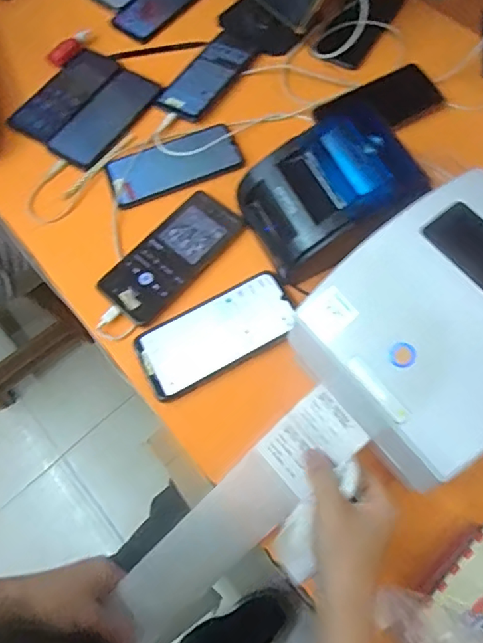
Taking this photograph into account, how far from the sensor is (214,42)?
70.5 centimetres

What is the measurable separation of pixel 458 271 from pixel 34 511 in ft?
4.141

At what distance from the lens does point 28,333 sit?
4.312 ft

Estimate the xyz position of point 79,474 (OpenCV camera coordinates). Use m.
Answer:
(-0.400, 0.376, 1.353)

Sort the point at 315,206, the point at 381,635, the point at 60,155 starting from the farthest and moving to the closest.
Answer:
1. the point at 60,155
2. the point at 315,206
3. the point at 381,635

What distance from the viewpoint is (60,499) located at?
134.2cm

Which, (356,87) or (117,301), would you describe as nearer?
(117,301)

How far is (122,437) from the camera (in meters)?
1.368

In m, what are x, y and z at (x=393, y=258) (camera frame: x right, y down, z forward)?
(0.119, -0.050, 0.399)

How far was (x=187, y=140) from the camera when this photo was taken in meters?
0.646

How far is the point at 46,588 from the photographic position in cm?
48.5

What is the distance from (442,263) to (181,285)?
293 millimetres

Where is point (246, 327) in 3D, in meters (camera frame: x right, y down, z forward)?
(0.006, 0.005, 0.553)

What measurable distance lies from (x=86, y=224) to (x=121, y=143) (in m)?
0.117

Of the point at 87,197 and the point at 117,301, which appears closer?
the point at 117,301

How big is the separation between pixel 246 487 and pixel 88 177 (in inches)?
16.34

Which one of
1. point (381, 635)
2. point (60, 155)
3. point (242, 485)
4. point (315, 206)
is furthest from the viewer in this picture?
point (60, 155)

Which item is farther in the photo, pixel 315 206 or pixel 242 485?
pixel 315 206

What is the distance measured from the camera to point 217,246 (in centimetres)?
59.4

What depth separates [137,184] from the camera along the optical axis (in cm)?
62.0

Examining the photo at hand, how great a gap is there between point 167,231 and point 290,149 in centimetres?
16.6

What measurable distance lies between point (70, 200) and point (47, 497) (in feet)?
3.094

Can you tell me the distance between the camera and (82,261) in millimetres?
650
